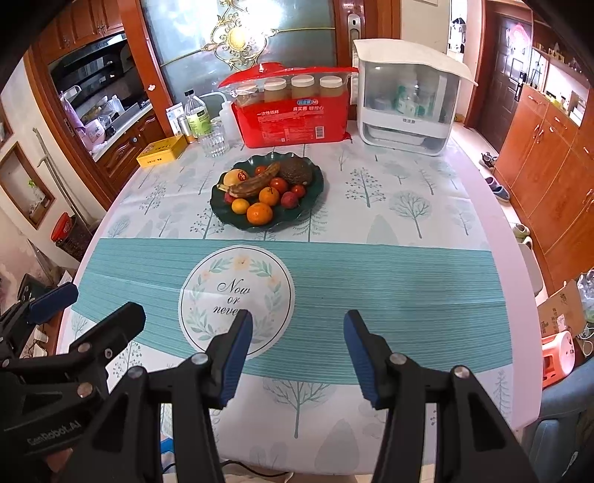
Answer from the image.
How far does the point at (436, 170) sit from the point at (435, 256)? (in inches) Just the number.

10.9

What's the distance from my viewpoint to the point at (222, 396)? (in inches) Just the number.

2.4

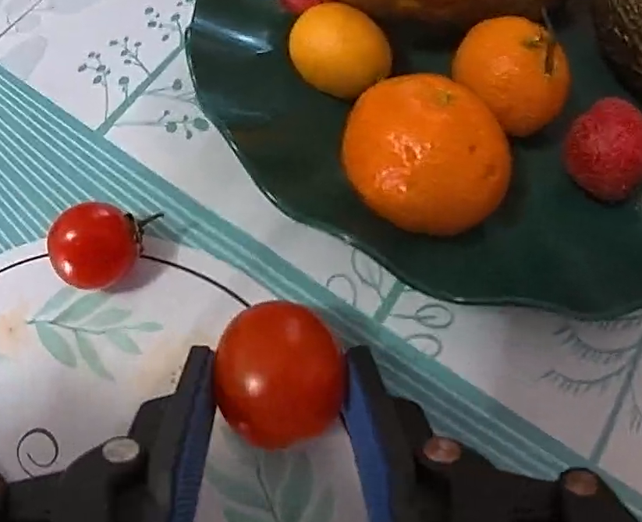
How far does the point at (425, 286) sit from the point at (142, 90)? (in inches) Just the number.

5.5

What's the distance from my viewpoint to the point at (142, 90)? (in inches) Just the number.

6.9

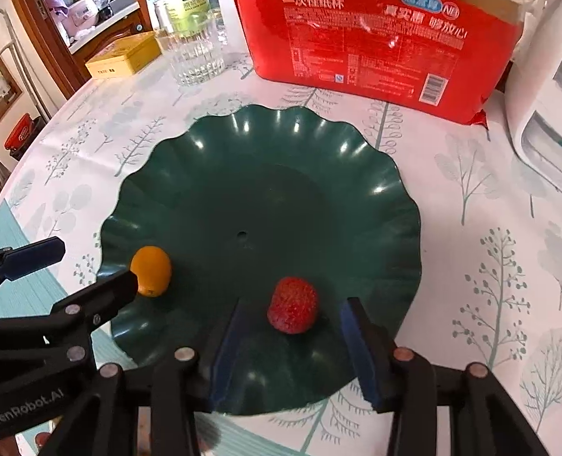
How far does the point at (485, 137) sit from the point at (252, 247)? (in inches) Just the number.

11.3

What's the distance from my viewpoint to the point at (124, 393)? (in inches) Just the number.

2.4

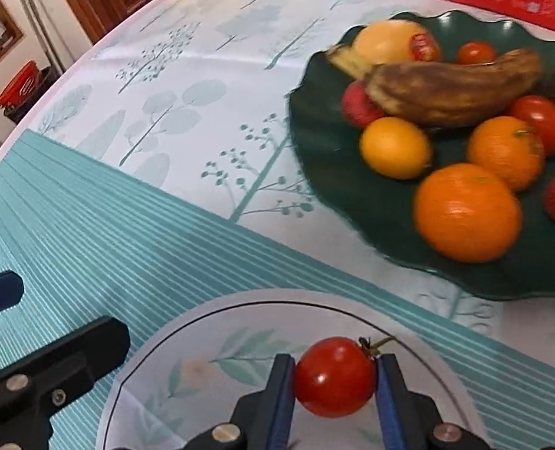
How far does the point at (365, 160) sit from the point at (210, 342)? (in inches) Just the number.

4.8

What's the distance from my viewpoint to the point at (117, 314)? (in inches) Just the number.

7.7

